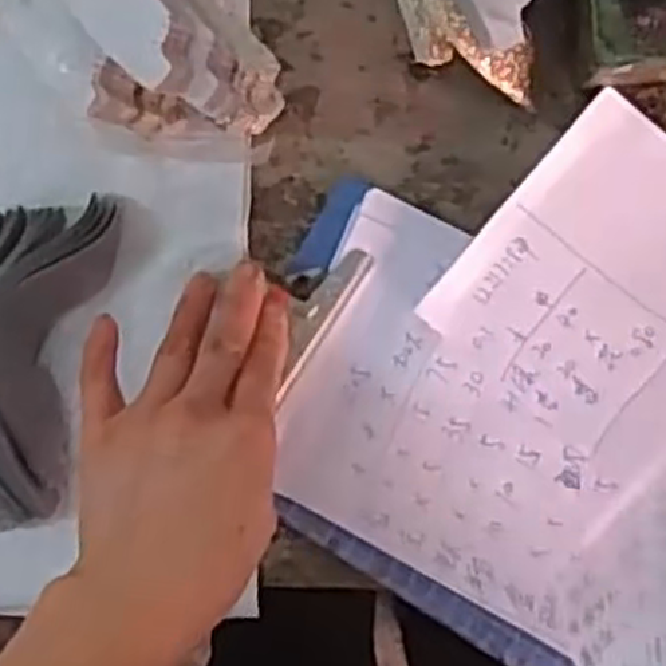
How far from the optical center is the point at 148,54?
1.232 feet

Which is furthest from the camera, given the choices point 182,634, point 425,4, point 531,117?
point 531,117

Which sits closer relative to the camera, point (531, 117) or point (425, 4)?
point (425, 4)

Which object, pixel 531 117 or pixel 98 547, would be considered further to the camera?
pixel 531 117

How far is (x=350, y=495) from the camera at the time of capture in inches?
19.12

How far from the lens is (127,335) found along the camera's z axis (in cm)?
49.2

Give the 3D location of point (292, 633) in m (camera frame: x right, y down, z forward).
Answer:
(-0.027, 0.198, 0.746)

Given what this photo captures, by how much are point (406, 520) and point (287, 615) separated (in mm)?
286

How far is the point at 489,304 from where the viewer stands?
0.476m

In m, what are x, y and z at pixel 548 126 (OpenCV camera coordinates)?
(0.096, -0.092, 0.475)

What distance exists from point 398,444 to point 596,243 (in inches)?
4.87

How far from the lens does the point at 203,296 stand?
0.479 meters

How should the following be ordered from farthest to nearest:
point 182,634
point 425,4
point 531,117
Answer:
point 531,117, point 425,4, point 182,634

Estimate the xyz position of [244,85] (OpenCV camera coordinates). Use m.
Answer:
(-0.037, -0.103, 0.438)

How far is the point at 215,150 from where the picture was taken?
0.490 meters

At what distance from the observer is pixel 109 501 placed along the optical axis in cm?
40.6

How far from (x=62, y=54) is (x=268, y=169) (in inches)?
4.72

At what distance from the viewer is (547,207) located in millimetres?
467

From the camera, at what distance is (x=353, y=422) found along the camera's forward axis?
19.15 inches

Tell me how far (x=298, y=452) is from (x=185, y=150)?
147 millimetres

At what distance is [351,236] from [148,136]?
0.102 meters

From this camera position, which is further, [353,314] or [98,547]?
[353,314]

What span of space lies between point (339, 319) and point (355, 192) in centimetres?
5.8
